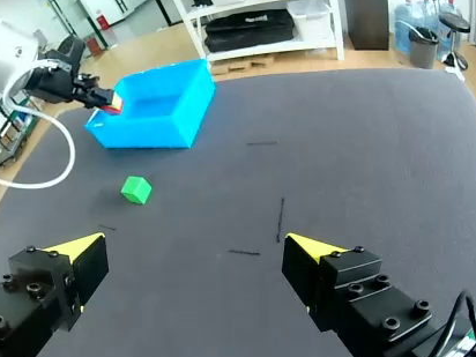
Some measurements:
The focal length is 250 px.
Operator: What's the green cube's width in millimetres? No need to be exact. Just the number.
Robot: 45
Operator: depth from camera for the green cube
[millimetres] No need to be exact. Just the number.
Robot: 352
